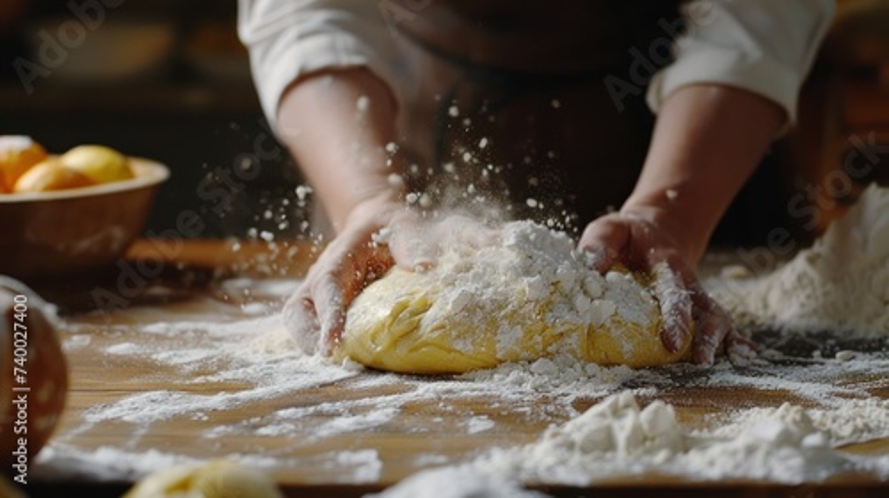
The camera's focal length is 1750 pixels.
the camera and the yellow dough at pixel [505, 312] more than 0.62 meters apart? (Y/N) Y
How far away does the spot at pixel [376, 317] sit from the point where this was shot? I'd estimate 1.37 meters.
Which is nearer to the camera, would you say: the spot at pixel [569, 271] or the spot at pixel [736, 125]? The closer one is the spot at pixel [569, 271].
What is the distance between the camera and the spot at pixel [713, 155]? 1.59 meters from the camera.
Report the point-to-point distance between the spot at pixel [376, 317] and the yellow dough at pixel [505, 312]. I'd say 0.10 meters.
